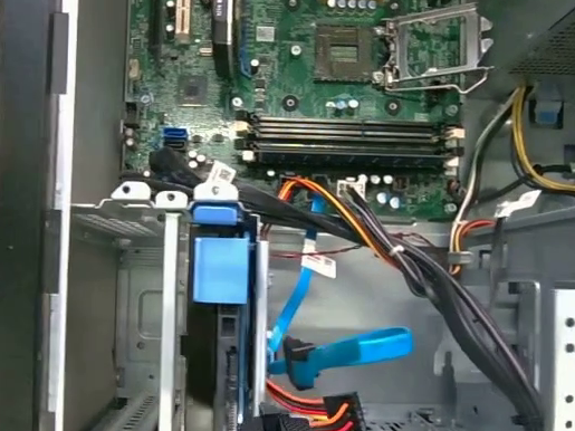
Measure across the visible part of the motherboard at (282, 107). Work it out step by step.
True size ≈ 24.0 cm
Edges: (126, 107), (460, 107)
Size in the image = 460 - 126 = 334 px
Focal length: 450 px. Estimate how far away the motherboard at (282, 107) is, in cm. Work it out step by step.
Depth = focal length * true size / size in the image = 450 * 24.0 / 334 = 32.3 cm
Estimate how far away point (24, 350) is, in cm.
16.0
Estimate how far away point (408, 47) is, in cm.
32.1
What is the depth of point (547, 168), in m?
0.33
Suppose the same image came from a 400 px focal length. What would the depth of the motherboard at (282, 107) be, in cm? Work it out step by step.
Depth = focal length * true size / size in the image = 400 * 24.0 / 334 = 28.7 cm
